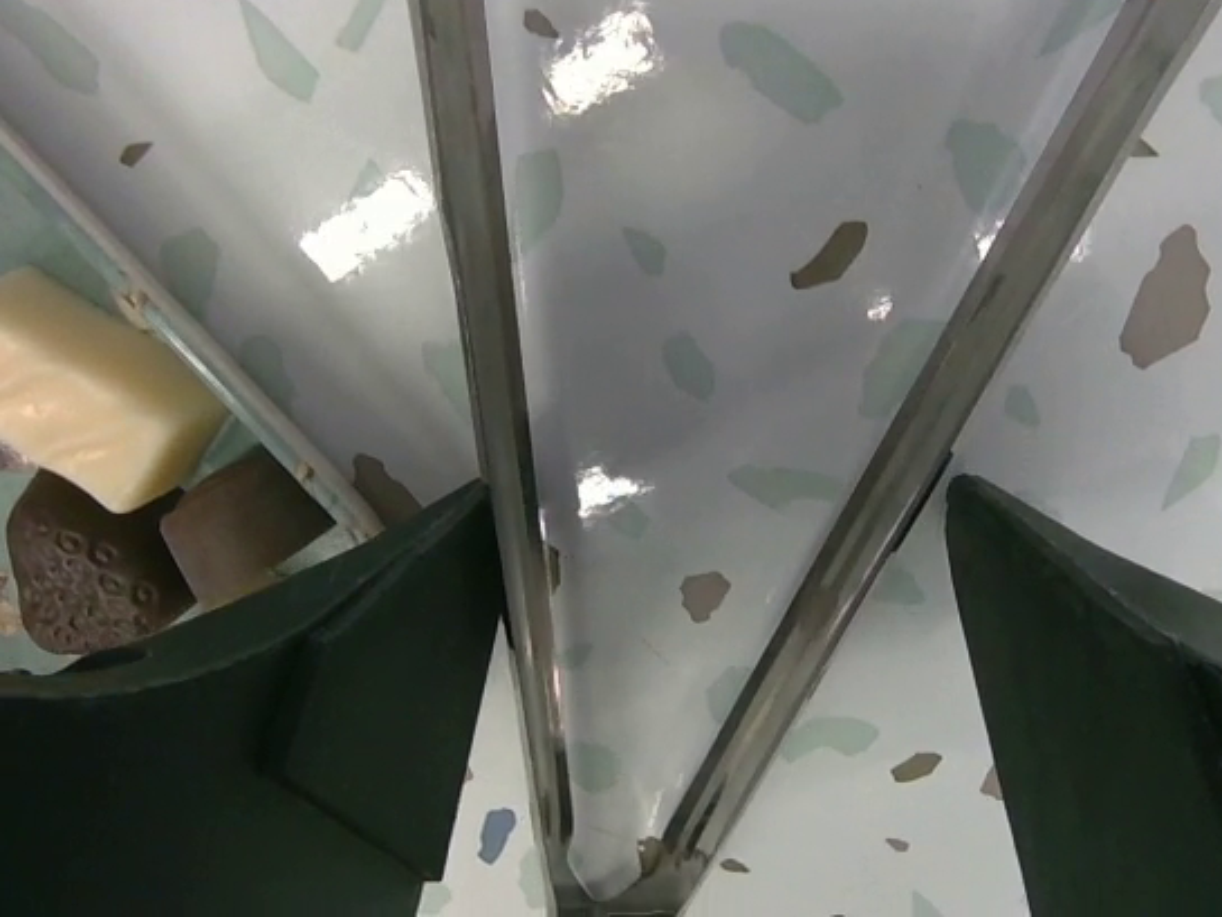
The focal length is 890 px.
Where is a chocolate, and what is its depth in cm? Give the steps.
Location: (102, 586)
Edge pixels: (15, 568), (164, 549)
Size in the image = sqrt((164 - 15)**2 + (568 - 549)**2) = 150 px
Real size ~ 2.2 cm
Distance = focal length * real size / size in the image = 890 * 2.2 / 150 = 13.1 cm
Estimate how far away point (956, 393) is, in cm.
14.3
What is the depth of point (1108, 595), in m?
0.092
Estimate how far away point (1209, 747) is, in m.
0.067
